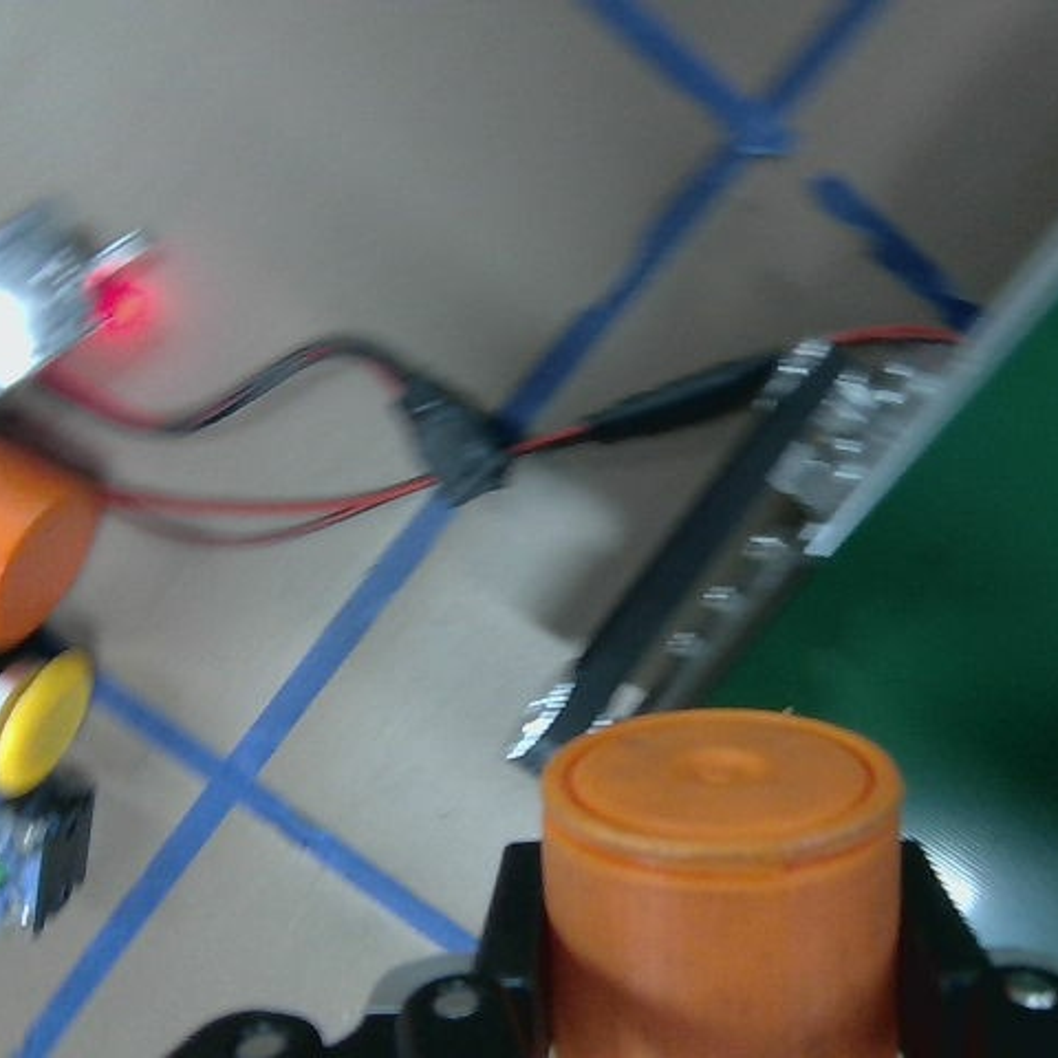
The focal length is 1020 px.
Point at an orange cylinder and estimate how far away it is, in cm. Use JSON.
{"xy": [719, 849], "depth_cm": 11.8}
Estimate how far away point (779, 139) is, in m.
0.275
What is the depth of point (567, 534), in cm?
29.5
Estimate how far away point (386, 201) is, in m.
0.279
